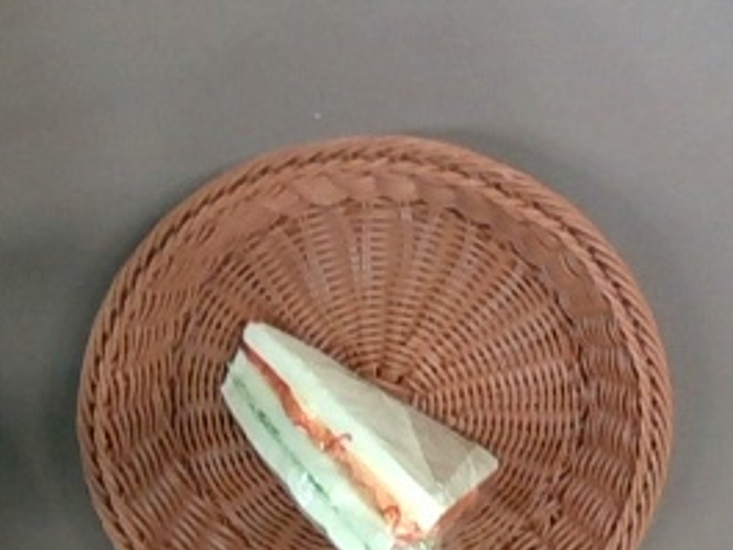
**Less than 40 cm between the lens and the round reddish-brown basket seen at (526, 275)?
[A] No
[B] Yes**
[A]

**Determine whether pixel (250, 543) or the sandwich seen at (349, 457) is closer to the camera.
[A] the sandwich seen at (349, 457)
[B] pixel (250, 543)**
[A]

**Tell me the distance between the sandwich seen at (349, 457) and pixel (341, 523).
[A] 3.0 cm
[B] 0.7 cm
[C] 5.9 cm
[D] 1.5 cm**
[A]

**I want to know how far pixel (29, 9) is from the round reddish-brown basket seen at (526, 275).
[A] 50.3 cm
[B] 28.4 cm
[C] 16.1 cm
[D] 9.1 cm**
[B]

**closer one? pixel (31, 485) / pixel (333, 438)
[A] pixel (333, 438)
[B] pixel (31, 485)**
[A]

